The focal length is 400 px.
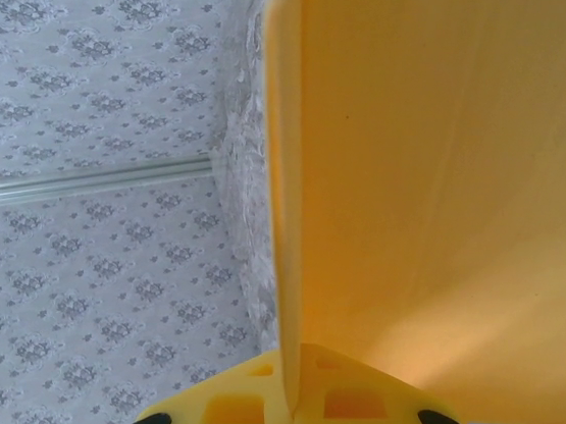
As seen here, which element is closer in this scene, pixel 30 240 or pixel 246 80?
pixel 246 80

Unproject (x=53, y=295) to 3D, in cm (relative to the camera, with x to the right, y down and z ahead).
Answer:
(-39.8, 14.4, 68.9)

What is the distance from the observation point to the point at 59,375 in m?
0.640

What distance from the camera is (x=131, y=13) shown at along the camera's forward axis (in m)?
0.492

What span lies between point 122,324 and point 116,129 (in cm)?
33.8

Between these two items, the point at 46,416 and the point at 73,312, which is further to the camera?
the point at 73,312

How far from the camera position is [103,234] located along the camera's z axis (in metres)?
0.751

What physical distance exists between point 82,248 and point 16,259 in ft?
0.348

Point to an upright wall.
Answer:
(451, 155)

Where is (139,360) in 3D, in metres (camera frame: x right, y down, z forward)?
(-0.245, 0.253, 0.675)

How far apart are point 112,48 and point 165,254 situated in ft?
1.233

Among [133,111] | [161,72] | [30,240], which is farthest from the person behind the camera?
[30,240]

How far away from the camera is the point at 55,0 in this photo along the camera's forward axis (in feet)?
1.481

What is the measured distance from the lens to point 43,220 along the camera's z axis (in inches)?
29.02

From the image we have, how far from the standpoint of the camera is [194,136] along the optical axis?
0.765 metres

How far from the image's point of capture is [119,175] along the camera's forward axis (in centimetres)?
79.0

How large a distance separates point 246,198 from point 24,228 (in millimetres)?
450

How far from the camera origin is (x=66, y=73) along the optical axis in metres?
0.549
